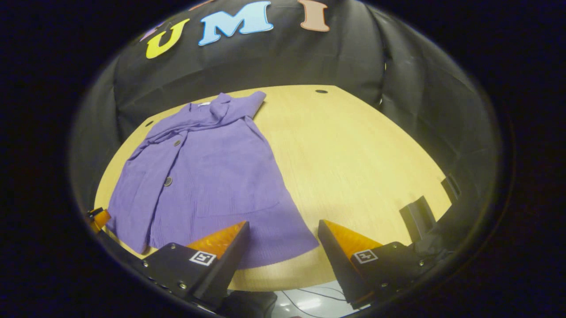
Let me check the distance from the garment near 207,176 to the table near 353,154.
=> 24.8cm
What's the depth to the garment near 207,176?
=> 19.5cm
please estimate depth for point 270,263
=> 11.4cm
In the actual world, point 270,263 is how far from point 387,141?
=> 33.5cm
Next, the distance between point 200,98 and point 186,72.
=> 19.1cm
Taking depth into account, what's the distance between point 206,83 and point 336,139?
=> 64.2cm
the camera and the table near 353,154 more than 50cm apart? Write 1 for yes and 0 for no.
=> 0
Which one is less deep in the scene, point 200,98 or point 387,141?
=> point 387,141
